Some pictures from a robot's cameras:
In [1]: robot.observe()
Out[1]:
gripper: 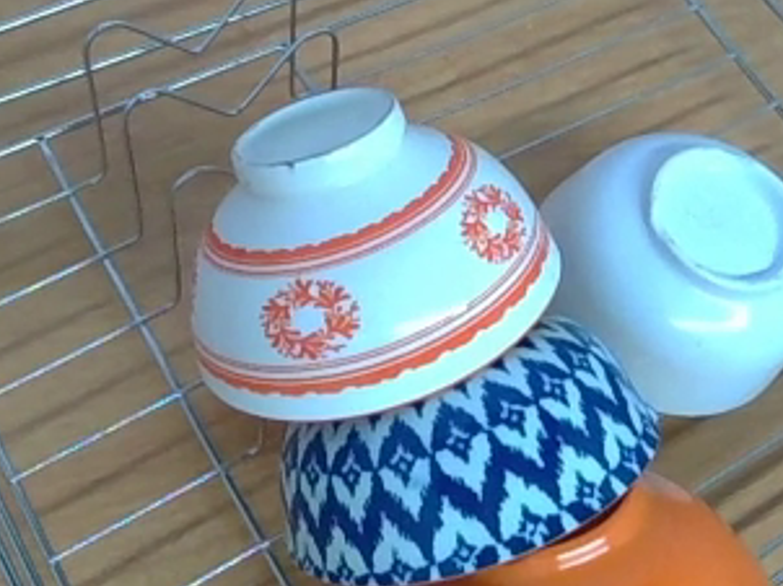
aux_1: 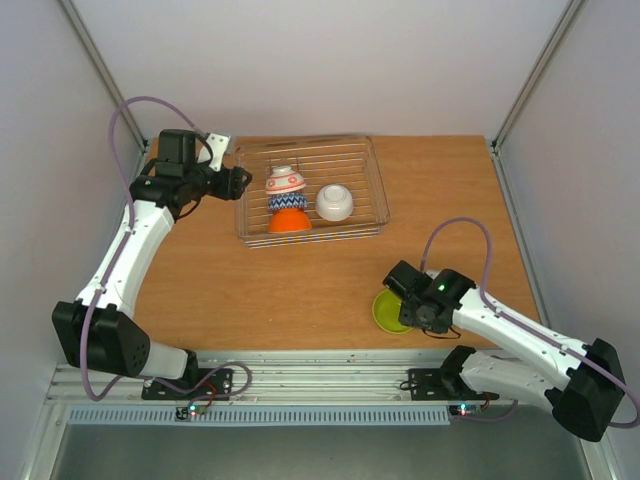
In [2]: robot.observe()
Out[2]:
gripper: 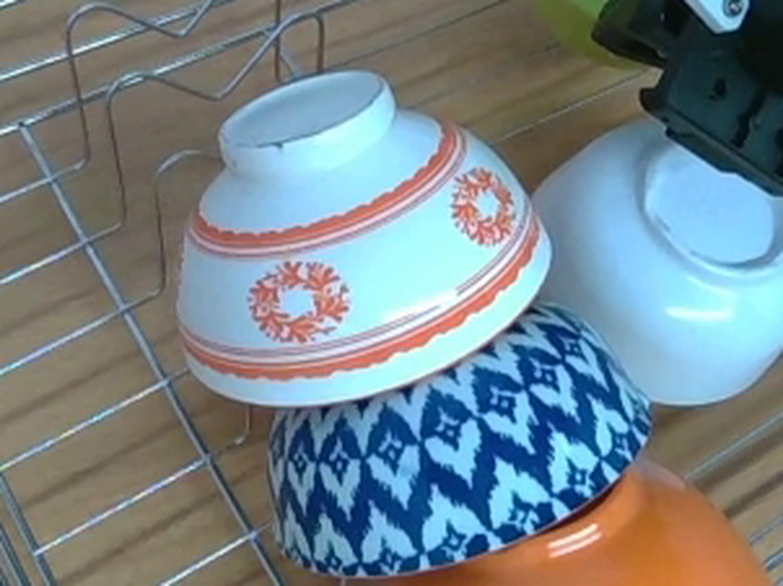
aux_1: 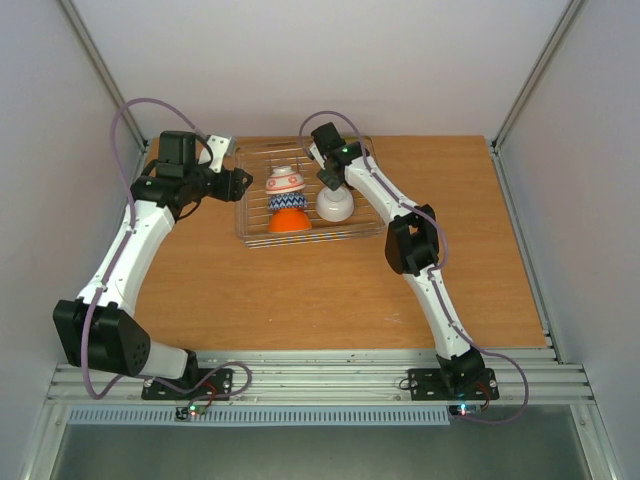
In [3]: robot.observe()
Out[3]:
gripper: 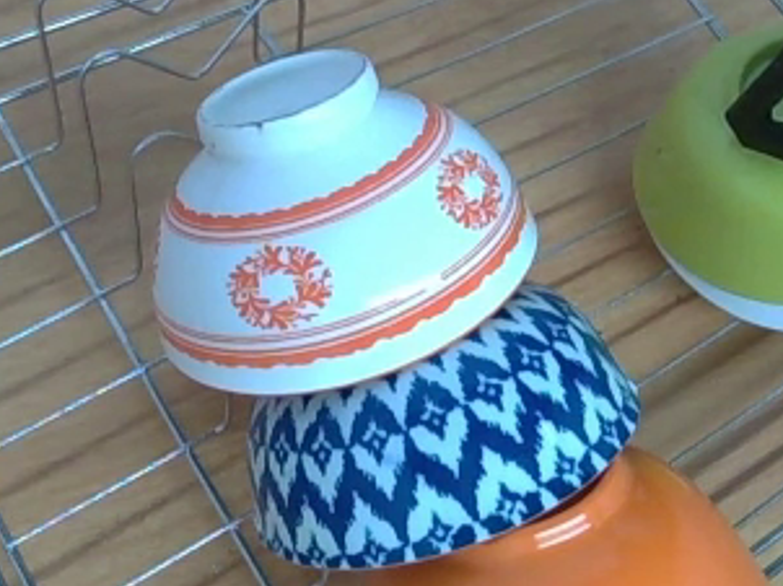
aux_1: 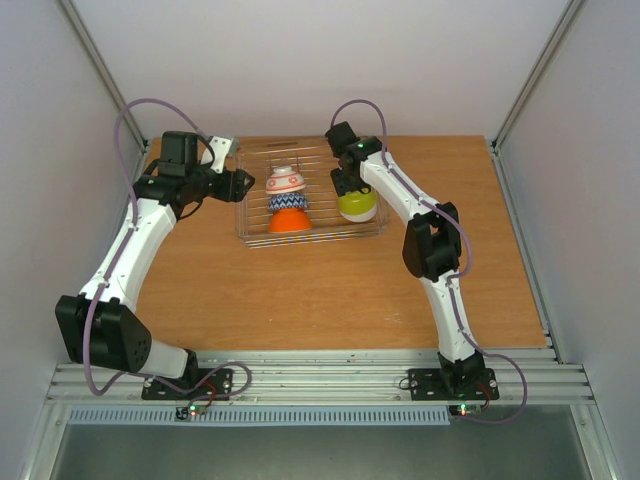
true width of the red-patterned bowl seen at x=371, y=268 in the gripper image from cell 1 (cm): 10.2
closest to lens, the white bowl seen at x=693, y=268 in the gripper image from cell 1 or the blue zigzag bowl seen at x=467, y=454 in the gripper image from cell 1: blue zigzag bowl
